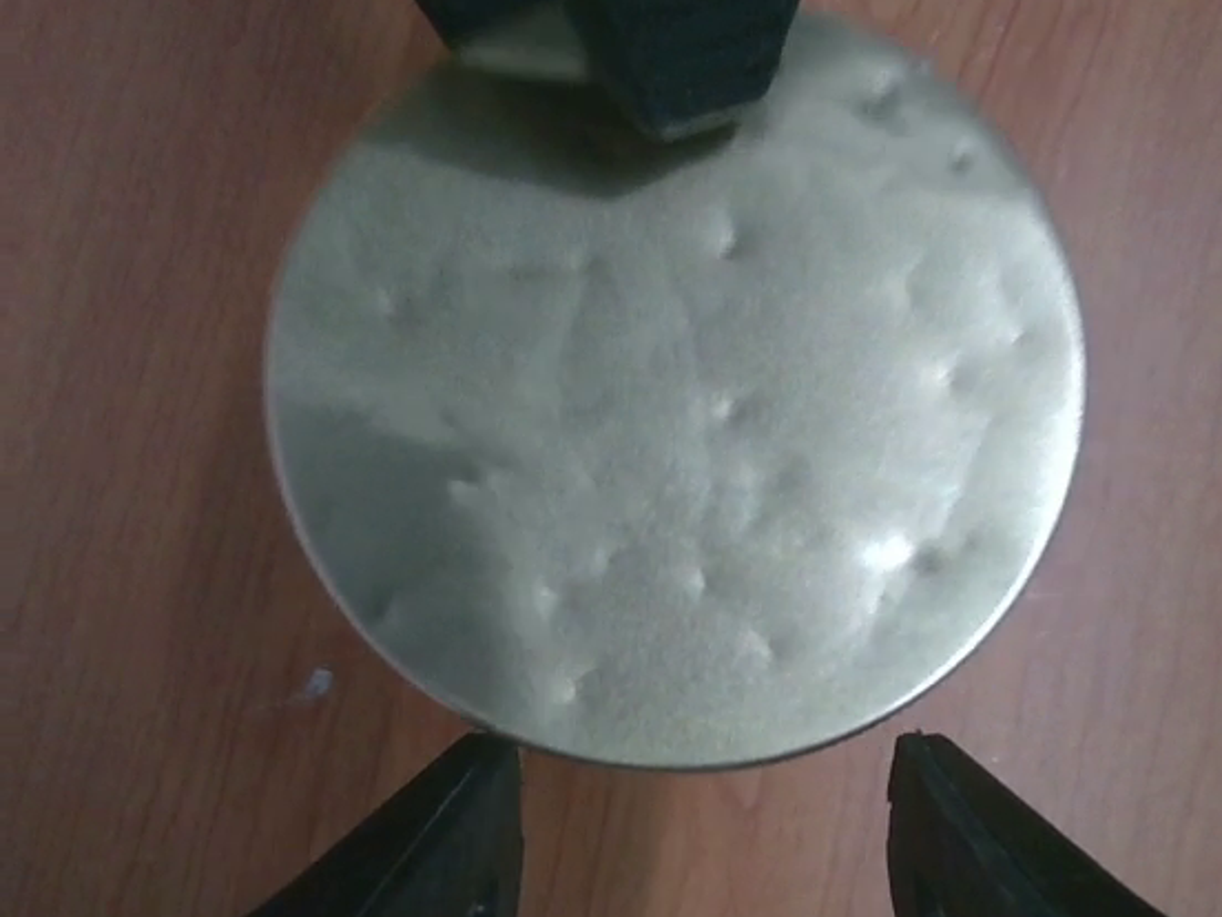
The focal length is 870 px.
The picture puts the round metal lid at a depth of 3.3 inches.
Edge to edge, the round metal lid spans 3.2 inches.
